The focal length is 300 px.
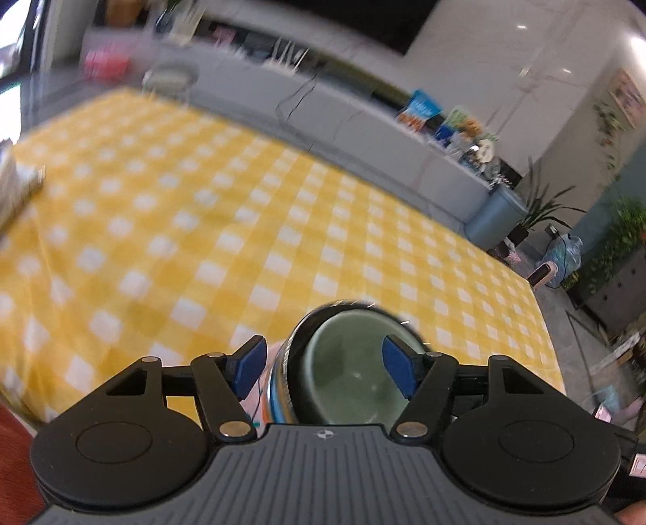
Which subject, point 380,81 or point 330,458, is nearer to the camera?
point 330,458

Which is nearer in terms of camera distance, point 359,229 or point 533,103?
point 359,229

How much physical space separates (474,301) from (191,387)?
20.06 inches

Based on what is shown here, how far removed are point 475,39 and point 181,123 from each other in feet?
5.71

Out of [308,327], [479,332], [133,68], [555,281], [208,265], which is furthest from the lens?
[555,281]

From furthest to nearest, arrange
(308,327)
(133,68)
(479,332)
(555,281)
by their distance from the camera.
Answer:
1. (555,281)
2. (133,68)
3. (479,332)
4. (308,327)

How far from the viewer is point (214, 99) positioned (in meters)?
1.49

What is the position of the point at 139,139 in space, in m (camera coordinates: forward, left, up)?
(0.380, 0.290, 0.206)

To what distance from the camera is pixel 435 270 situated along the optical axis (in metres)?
0.49

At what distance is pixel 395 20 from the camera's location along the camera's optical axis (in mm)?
1179

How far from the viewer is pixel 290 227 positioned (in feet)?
1.29

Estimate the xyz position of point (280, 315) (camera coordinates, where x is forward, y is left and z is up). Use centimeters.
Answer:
(30.0, 4.2, -4.6)

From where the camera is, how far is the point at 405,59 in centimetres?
140.1

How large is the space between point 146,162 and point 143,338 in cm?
26.6

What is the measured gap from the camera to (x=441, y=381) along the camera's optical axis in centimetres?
7.9

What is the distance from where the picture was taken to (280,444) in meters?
0.06

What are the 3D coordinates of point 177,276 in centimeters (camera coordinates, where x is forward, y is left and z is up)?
(27.3, 14.3, -0.7)

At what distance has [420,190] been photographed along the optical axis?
171.8 centimetres

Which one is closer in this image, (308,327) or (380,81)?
(308,327)

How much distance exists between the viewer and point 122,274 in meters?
0.24

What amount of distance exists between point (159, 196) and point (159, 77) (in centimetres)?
121.9

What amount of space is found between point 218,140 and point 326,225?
24.6 cm

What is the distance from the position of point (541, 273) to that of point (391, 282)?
1835 mm
